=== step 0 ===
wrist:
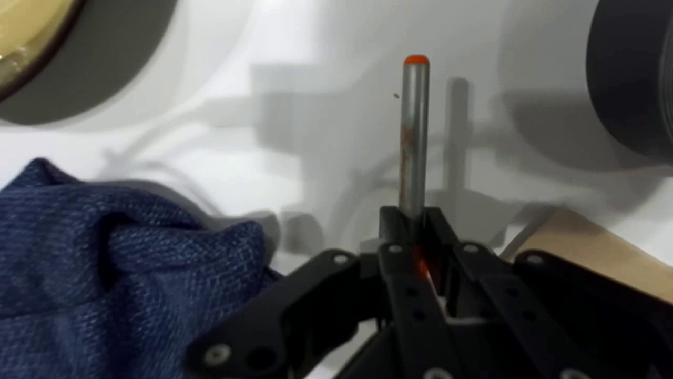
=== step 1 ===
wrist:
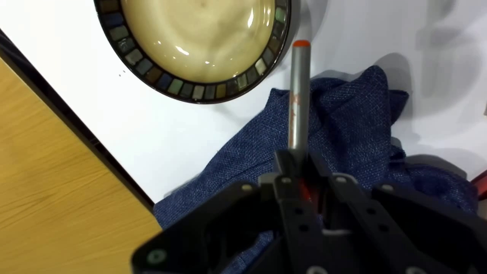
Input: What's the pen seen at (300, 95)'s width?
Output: Best guess: 1 centimeter.
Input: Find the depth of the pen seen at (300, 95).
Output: That's 15 centimeters.
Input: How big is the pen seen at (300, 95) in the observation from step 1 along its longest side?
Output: Roughly 7 centimeters.
